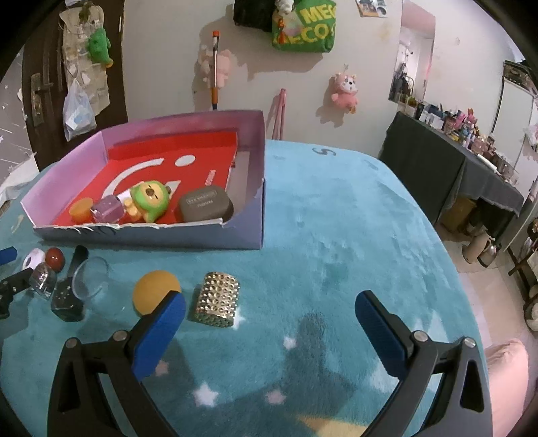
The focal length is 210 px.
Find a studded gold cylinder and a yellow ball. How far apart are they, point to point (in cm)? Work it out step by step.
Studded gold cylinder: at (217, 299), depth ≈ 11.5 cm
Yellow ball: at (155, 289), depth ≈ 12.1 cm
Gap in the image plane ≈ 4.7 cm
Depth gap = 12.1 - 11.5 = 0.6 cm
Distance = √(gap in the image plane² + depth gap²) = √(4.7² + 0.6²) = 4.7 cm
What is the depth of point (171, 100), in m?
0.99
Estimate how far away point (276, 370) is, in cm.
10.6
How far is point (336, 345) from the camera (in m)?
0.12
